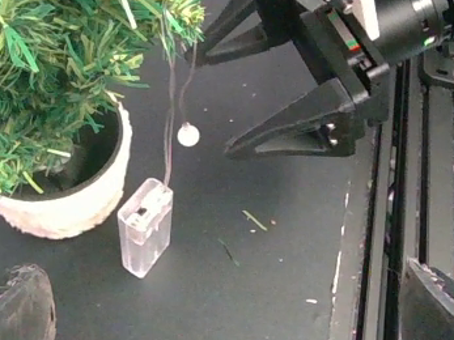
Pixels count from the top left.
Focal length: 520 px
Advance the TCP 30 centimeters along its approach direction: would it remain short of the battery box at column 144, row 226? nope
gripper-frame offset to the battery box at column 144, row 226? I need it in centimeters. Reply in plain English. Shift 4.9 centimeters to the left, 10.8 centimeters down and 16.0 centimeters forward.
